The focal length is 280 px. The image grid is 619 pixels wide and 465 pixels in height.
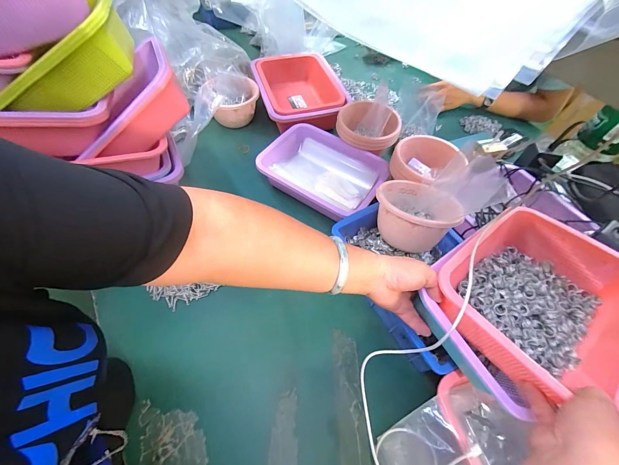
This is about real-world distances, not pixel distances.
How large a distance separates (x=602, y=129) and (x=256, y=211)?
828 mm

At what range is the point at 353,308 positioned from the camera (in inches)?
20.30

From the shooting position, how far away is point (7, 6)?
1.084 feet

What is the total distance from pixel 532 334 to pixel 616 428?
145 millimetres

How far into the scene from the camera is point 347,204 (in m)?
0.633

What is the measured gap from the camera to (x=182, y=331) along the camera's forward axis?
49.4cm

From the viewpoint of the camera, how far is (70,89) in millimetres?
405

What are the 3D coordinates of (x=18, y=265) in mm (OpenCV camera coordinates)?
(-155, 17, 152)

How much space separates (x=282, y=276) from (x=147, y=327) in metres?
0.347

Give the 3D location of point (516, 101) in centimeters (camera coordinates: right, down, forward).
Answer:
(58.6, -37.1, 80.6)

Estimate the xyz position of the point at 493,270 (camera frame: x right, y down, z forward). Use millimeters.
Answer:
(256, 53, 395)

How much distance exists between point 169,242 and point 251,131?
63.1 centimetres

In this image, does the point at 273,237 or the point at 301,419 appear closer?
the point at 273,237

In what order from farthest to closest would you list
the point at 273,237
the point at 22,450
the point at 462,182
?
1. the point at 462,182
2. the point at 273,237
3. the point at 22,450

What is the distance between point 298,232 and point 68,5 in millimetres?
414

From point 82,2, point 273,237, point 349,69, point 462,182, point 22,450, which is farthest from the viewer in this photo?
point 349,69

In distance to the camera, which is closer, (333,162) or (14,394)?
(14,394)

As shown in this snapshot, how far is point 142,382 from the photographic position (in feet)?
1.472

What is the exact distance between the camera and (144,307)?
1.671 ft

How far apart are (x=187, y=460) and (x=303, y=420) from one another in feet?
0.552

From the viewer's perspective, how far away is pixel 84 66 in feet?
1.281

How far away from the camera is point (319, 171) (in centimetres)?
67.2

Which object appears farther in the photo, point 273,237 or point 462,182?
point 462,182
